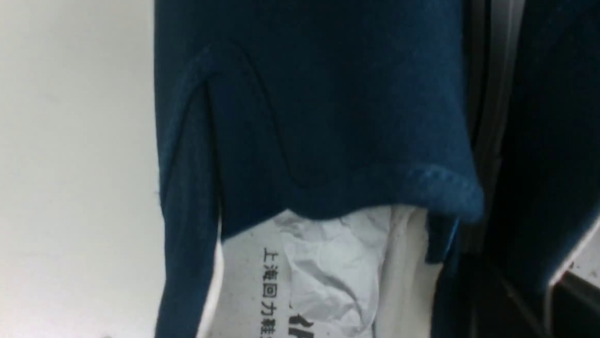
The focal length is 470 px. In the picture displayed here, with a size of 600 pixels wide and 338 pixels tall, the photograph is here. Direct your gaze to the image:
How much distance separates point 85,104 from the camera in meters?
0.155

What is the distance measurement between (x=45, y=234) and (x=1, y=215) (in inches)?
0.59

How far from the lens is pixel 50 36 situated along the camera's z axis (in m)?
0.152

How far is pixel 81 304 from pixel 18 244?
0.095 feet

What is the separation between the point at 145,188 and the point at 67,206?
0.026 metres

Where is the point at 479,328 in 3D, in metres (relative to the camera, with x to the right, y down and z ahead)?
(0.032, 0.028, 0.082)

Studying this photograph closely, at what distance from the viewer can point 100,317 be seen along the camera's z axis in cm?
16.3

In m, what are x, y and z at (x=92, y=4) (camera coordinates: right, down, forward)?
(-0.067, -0.053, 0.152)

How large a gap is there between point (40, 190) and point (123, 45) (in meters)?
0.056

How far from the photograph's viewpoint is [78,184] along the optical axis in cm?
15.8

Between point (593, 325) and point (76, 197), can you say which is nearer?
point (593, 325)

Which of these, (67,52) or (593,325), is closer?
(593,325)

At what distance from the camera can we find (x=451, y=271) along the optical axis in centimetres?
10.0

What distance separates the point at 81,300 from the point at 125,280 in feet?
0.053

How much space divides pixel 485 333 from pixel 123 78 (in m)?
0.131

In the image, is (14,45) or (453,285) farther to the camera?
(14,45)

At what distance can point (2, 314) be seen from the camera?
16.0 centimetres

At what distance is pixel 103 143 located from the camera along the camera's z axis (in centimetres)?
15.7

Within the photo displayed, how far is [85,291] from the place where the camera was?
0.162m

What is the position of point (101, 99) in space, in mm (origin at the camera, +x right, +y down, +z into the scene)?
(-66, -23, 156)

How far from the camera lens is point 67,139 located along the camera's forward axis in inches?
6.13
